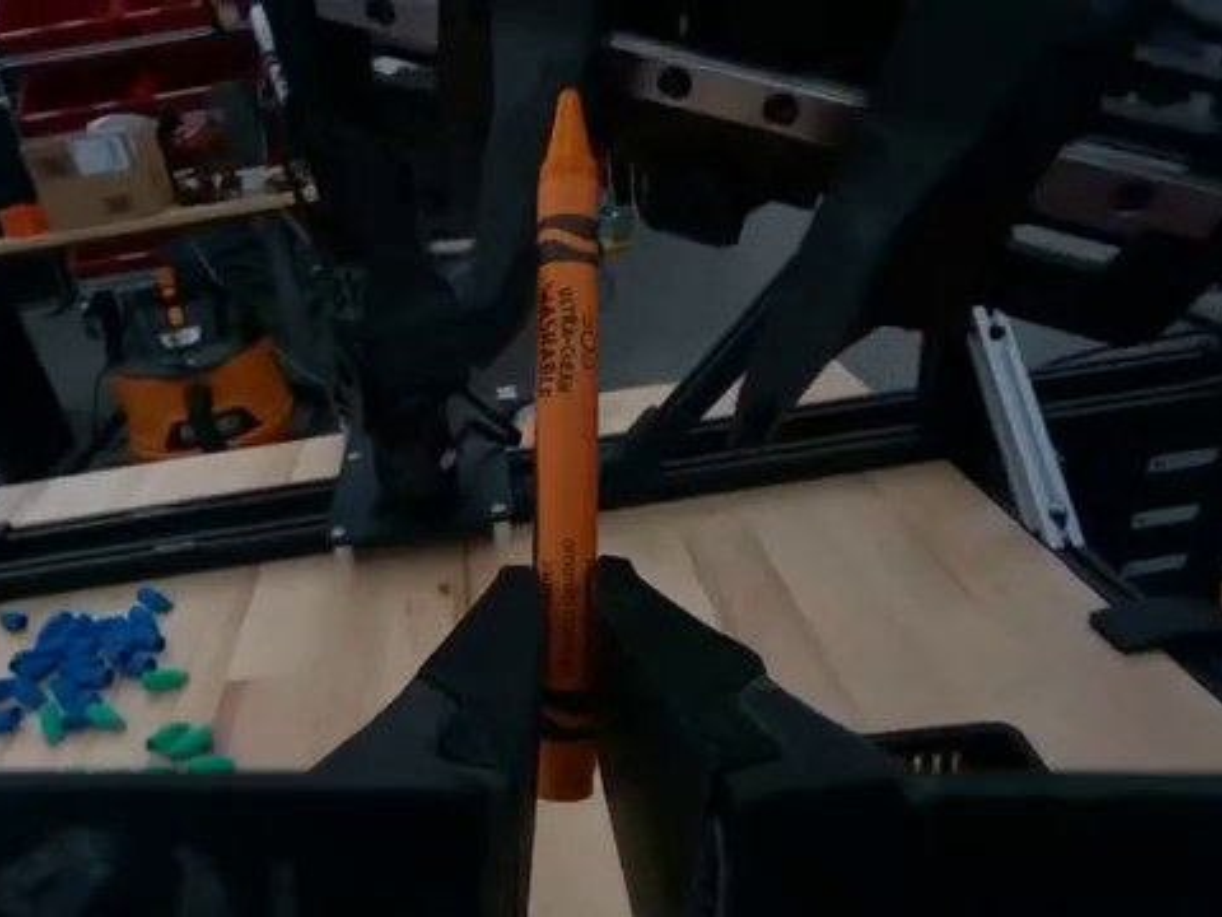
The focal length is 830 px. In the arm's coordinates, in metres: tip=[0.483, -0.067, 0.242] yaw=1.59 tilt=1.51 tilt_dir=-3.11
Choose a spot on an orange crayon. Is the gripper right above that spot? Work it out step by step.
Orange crayon: at (563, 436)
Going straight down, the gripper lands at: (578, 610)
Gap right in the image: about 0.001 m
Gap up in the image: about 0.007 m
Image right, in the arm's axes = (cos(yaw), sin(yaw)) = (cos(1.59), sin(1.59)) = (-0.019, 1.000)
Image up, in the arm's axes = (-sin(yaw), cos(yaw)) = (-1.000, -0.019)
Move = gap right * image right + gap up * image up = 0.001 * (-0.019, 1.000) + 0.007 * (-1.000, -0.019) = (-0.007, 0.001) m
Goal = tip + move = (0.483, -0.067) + (-0.007, 0.001) = (0.476, -0.066) m
Distance to move = sqrt((-0.007)^2 + 0.001^2) = 0.007 m
Lined up (within 0.02 m)? 0.007 < 0.02, so yes
